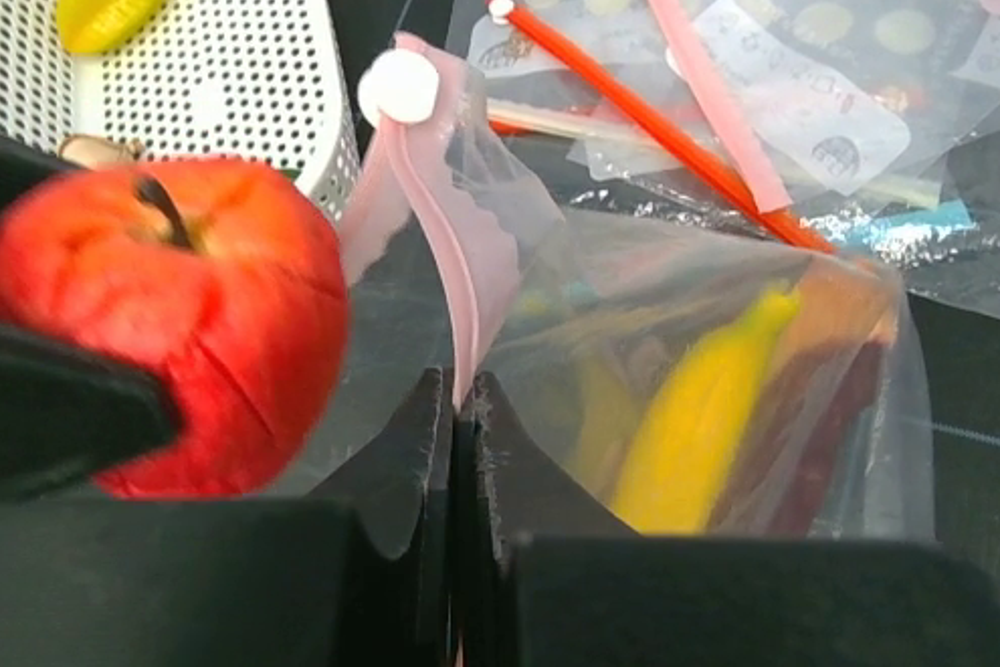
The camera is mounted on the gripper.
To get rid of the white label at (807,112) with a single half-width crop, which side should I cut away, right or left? right
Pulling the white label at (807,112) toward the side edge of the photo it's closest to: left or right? right
